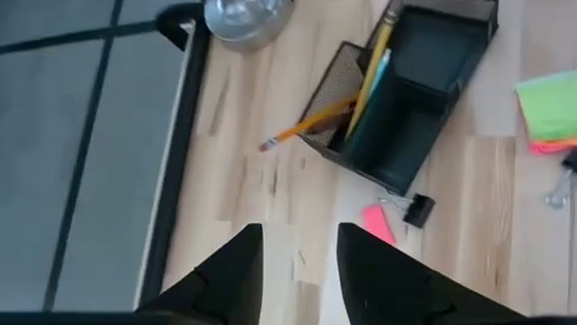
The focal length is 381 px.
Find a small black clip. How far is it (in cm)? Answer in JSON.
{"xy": [420, 209], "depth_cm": 38.8}
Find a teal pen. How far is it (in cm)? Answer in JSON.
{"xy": [378, 76], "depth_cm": 34.3}
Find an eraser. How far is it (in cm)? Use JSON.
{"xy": [379, 224], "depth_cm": 40.8}
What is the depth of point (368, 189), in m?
0.42
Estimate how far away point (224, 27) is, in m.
0.53
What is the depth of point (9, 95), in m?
2.41
